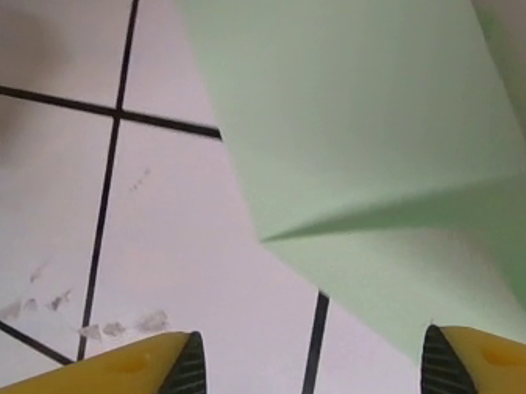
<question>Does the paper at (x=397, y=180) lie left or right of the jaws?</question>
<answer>right</answer>
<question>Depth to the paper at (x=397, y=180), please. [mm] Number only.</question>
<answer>174</answer>
